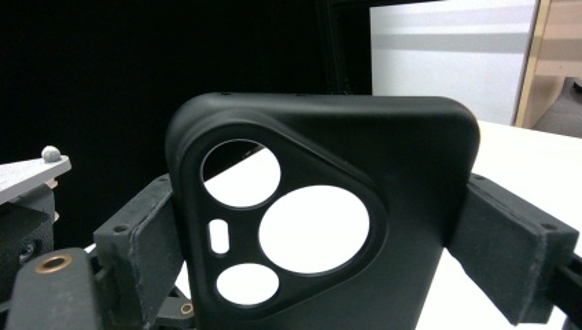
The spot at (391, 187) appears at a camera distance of 0.078 meters.
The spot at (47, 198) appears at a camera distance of 0.127 meters.
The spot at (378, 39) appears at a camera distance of 1.594 meters.
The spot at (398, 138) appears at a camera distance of 0.075 meters.
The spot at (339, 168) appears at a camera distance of 0.076 meters.
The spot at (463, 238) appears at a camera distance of 0.082 meters.
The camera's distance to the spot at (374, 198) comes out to 0.077 meters.
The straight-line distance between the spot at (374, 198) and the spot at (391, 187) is 0.006 meters.
